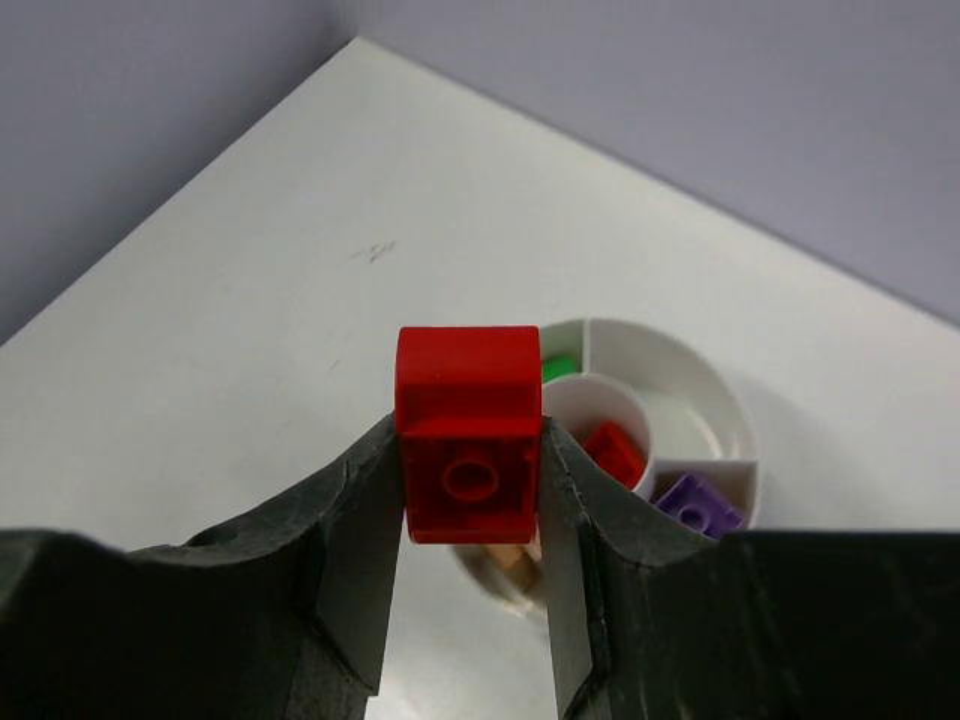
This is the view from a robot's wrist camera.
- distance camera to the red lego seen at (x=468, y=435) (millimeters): 125
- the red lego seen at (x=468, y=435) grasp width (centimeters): 3.1
